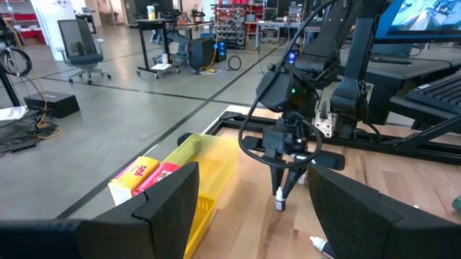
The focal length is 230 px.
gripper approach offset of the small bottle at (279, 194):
27.4 cm
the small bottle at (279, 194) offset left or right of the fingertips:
Right 7.6 cm
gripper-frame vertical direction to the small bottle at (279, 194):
Down
